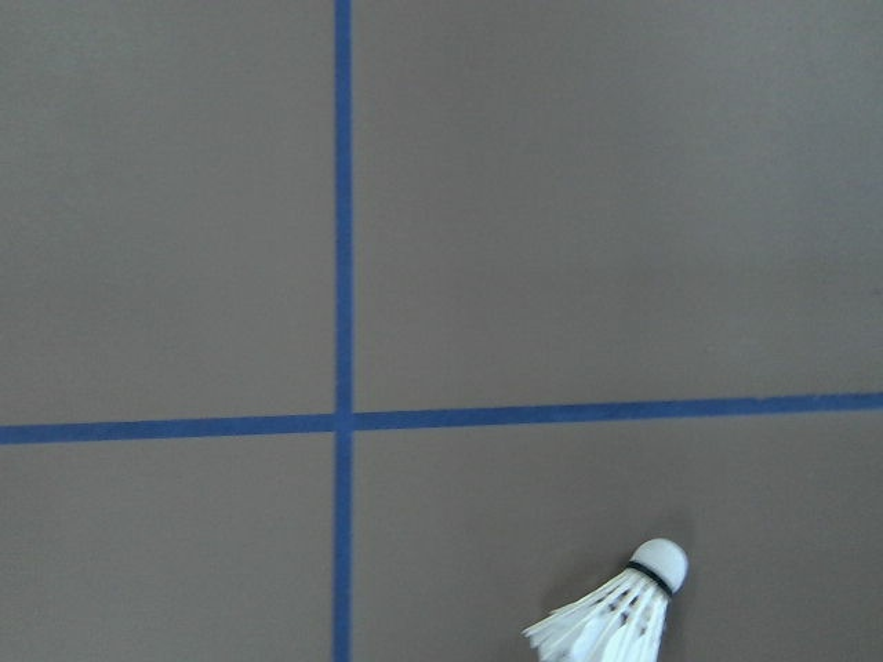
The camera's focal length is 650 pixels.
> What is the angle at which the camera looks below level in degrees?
83 deg
